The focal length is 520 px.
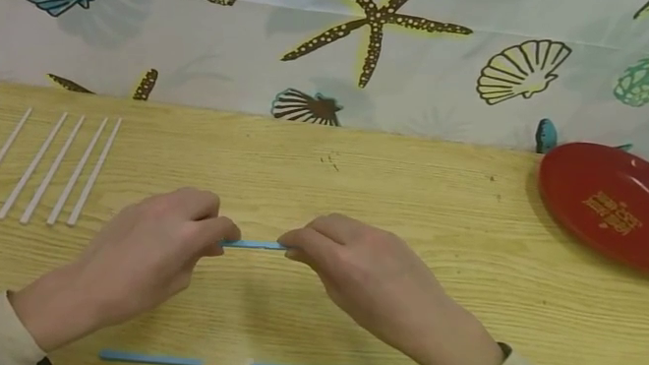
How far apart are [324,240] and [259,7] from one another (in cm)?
29.1

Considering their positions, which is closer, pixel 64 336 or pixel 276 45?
pixel 64 336

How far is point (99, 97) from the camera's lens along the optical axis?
24.51 inches

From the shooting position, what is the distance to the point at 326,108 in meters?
0.665

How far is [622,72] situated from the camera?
635mm

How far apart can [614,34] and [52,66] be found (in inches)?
25.17

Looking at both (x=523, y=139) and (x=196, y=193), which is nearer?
(x=196, y=193)

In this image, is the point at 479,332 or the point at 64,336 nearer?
the point at 64,336

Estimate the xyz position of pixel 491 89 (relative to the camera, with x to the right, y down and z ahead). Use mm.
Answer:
(197, -125, 652)

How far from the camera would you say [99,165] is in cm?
56.3

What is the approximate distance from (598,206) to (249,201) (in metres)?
0.431

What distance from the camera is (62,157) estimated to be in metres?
0.556

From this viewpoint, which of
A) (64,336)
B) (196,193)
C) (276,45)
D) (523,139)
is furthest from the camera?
(523,139)

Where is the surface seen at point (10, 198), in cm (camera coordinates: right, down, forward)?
(-32.5, 2.1, 50.8)

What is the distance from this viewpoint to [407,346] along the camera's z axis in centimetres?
38.6

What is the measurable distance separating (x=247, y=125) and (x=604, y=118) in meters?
0.443

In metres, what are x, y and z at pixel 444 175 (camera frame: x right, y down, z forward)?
(0.144, -0.012, 0.682)

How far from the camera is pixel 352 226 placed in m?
0.415

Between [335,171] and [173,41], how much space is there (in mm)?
256

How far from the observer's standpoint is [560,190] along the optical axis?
2.320ft

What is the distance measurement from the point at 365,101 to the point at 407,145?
0.295 ft

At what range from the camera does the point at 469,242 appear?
63.0 cm

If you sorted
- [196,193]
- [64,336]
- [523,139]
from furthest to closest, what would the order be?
[523,139] > [196,193] > [64,336]
